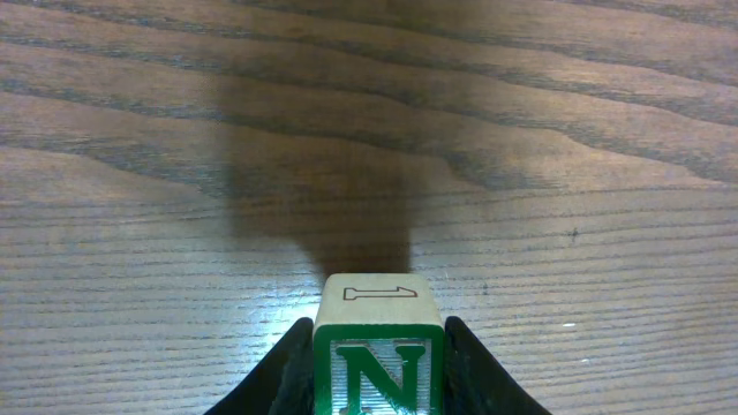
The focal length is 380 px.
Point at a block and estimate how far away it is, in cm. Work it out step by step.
Position in the image: (377, 332)
Opposite edges: (314, 344), (442, 344)
Apparent size = 442 − 314 = 128 px
Actual size ≈ 2.7 cm
Depth = focal length × actual size / apparent size = 380 × 2.7 / 128 = 8.0 cm
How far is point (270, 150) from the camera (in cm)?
11.5
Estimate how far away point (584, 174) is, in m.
0.13
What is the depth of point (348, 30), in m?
0.11
